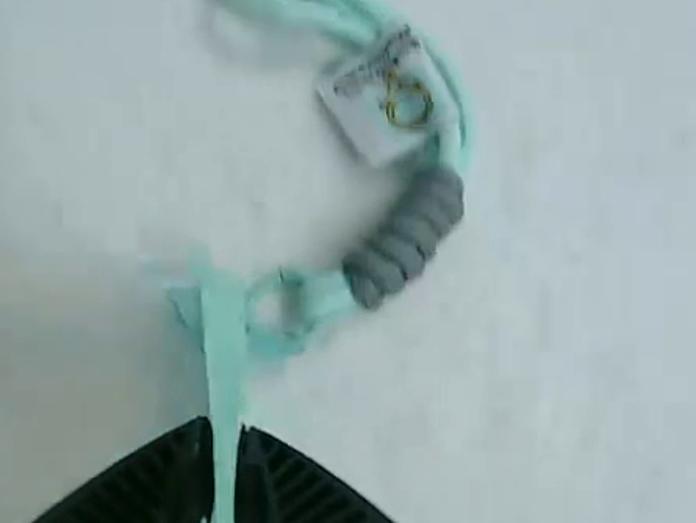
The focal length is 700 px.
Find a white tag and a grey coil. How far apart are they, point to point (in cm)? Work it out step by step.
White tag: at (388, 99), depth: about 19.6 cm
Grey coil: at (391, 257), depth: about 18.4 cm
Difference across the image: about 4.5 cm
Depth difference = 19.6 - 18.4 = 1.2 cm
Total distance = sqrt(difference across the image^2 + depth difference^2) = sqrt(4.5^2 + 1.2^2) = 4.7 cm
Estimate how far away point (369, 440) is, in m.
0.188
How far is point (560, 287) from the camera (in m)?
0.193
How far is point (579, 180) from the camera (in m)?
0.195
